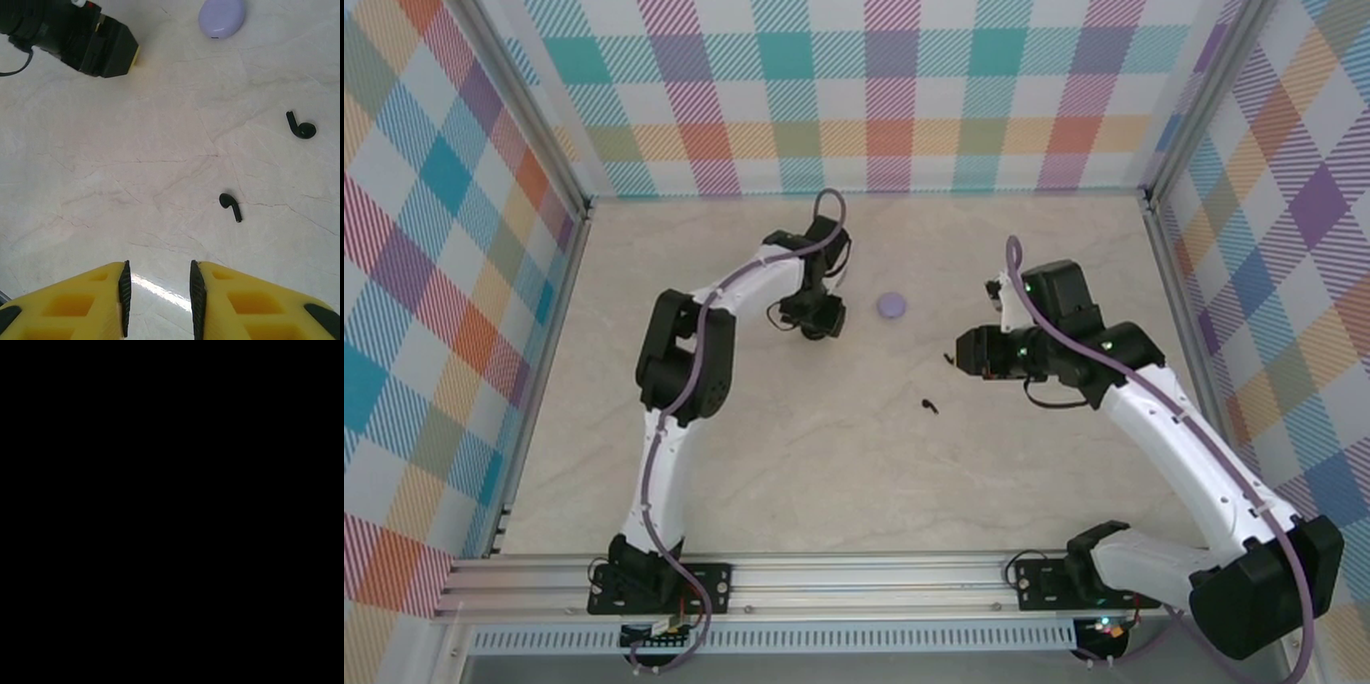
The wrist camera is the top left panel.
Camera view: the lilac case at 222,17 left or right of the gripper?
Right
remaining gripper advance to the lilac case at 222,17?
Approximately 26.6 centimetres
